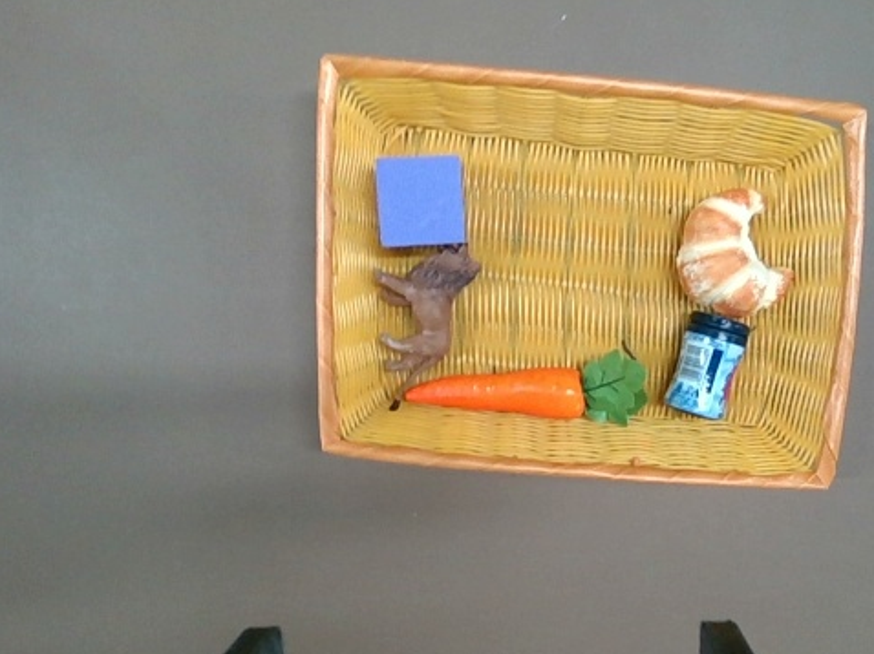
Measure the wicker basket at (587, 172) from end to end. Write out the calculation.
Real span ≈ 39.2 cm
Opposite edges: (319, 254), (856, 301)
Span in the image = √((856 - 319)² + (301 - 254)²) = 539 px
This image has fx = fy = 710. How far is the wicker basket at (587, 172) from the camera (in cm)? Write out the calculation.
Depth = focal length · real span / span in the image = 710 · 39.2 / 539 = 51.6 cm
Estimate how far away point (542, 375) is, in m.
0.556
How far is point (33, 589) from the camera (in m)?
0.587
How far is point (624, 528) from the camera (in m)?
0.602
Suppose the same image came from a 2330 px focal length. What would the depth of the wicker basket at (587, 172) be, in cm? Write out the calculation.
Depth = focal length · real span / span in the image = 2330 · 39.2 / 539 = 169.5 cm
